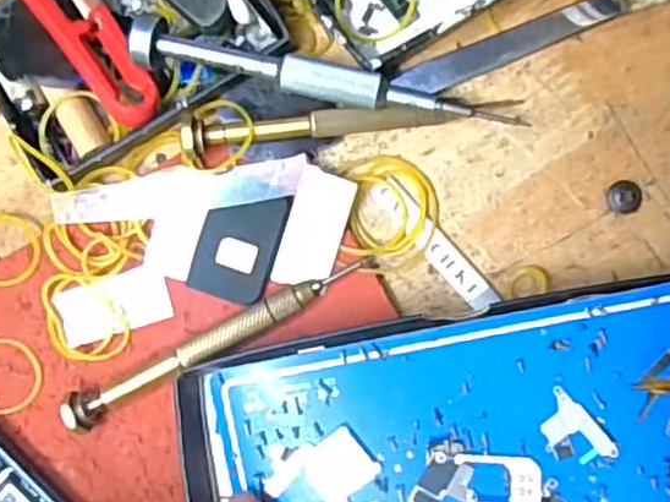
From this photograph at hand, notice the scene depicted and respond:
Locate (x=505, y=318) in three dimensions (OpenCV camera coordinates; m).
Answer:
(0.052, 0.020, 0.232)

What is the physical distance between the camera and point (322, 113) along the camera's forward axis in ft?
0.81

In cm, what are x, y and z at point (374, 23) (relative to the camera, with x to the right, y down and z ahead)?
(1.4, -7.7, 25.4)

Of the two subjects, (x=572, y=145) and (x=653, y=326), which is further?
(x=572, y=145)

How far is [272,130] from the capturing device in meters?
0.25

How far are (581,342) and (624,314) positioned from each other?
15 mm

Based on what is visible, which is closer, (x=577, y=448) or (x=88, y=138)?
(x=577, y=448)

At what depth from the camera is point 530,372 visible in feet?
0.75

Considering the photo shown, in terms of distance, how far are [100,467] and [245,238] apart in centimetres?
9.2

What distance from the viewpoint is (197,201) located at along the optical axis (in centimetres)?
25.4

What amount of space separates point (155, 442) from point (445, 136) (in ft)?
0.46

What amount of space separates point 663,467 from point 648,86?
0.12 m

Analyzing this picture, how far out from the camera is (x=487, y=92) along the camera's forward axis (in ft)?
0.83

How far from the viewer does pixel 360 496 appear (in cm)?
23.7

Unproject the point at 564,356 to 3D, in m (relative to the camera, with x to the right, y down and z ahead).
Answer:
(0.069, 0.031, 0.228)

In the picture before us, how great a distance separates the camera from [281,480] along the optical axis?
0.24 meters

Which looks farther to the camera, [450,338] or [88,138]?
[88,138]

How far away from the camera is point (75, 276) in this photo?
0.854ft

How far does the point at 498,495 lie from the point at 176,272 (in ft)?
0.41

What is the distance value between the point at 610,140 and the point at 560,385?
3.22 inches

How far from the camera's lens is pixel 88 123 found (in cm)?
25.7
